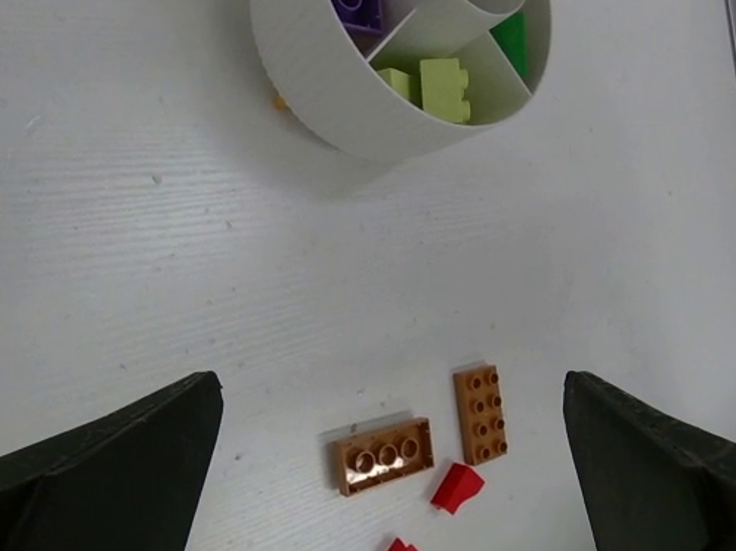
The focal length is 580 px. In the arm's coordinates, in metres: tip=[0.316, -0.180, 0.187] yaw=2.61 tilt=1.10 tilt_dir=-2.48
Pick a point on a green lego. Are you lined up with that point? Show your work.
Green lego: at (444, 80)
Spot straight below the gripper: (200, 379)
Gap right in the image ≈ 0.088 m
Gap up in the image ≈ 0.144 m
Image right, in the arm's axes = (cos(yaw), sin(yaw)) = (cos(2.61), sin(2.61)) = (-0.862, 0.507)
Image up, in the arm's axes = (-sin(yaw), cos(yaw)) = (-0.507, -0.862)
Move = gap right × image right + gap up × image up = 0.088 × (-0.862, 0.507) + 0.144 × (-0.507, -0.862) = (-0.149, -0.080) m
New position = tip + move = (0.316, -0.180) + (-0.149, -0.080) = (0.167, -0.260) m
Length of the move = √((-0.149)² + (-0.080)²) = 0.169 m
Lined up (within 0.02 m)? 0.169 ≥ 0.02, so no
